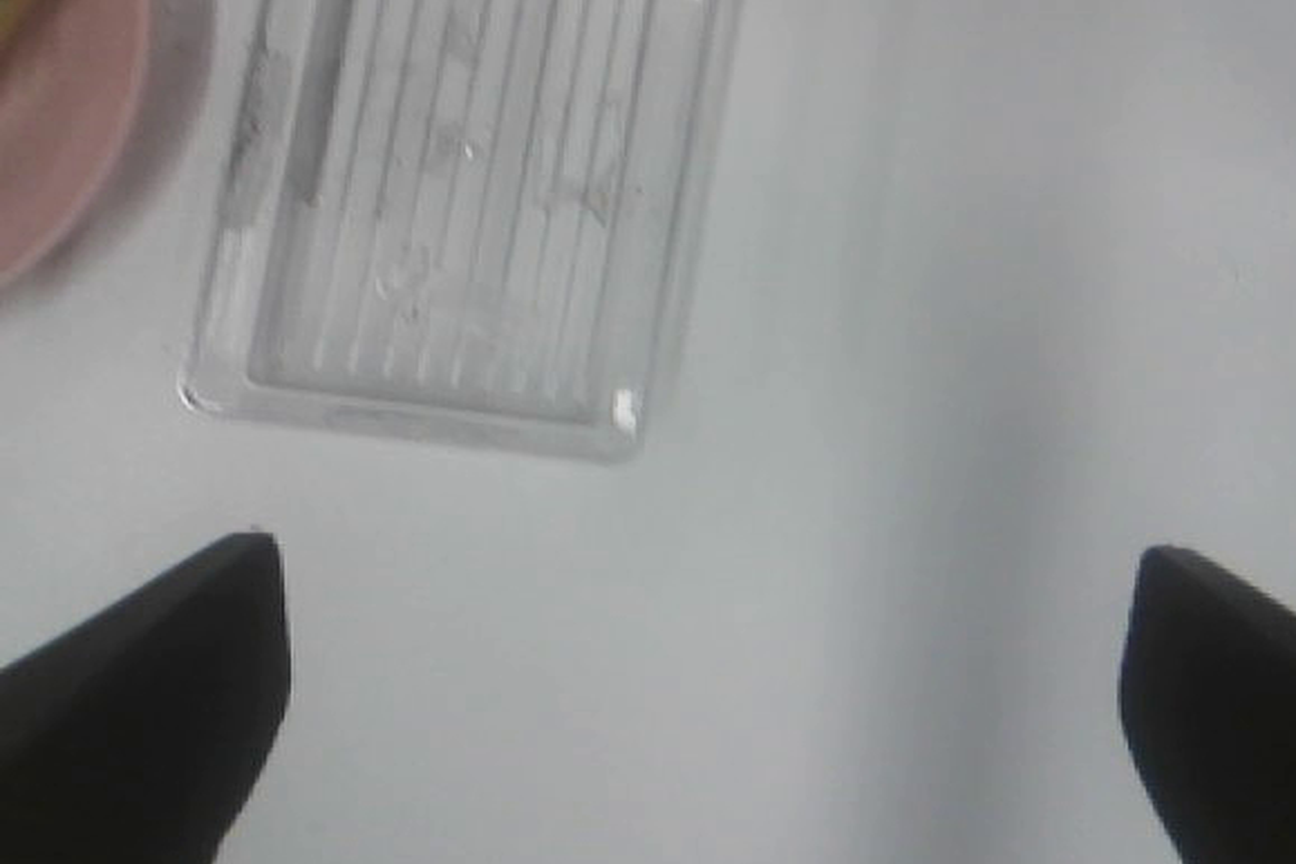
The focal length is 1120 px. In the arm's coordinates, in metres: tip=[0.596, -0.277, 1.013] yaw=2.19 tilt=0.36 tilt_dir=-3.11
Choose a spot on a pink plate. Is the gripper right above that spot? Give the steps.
Pink plate: pixel (72, 70)
Where the gripper would land: (536, 371)
Offset right in the picture ≈ -0.139 m
Offset up in the picture ≈ 0.096 m
Picture right, in the arm's axes = (cos(yaw), sin(yaw)) = (cos(2.19), sin(2.19)) = (-0.580, 0.814)
Picture up, in the arm's axes = (-sin(yaw), cos(yaw)) = (-0.814, -0.580)
Move = offset right · picture right + offset up · picture up = -0.139 · (-0.580, 0.814) + 0.096 · (-0.814, -0.580) = (0.002, -0.169) m
Goal = tip + move = (0.596, -0.277) + (0.002, -0.169) = (0.598, -0.446) m
Distance to move = √(0.002² + (-0.169)²) = 0.169 m
Lined up (within 0.02 m)? 0.169 ≥ 0.02, so no
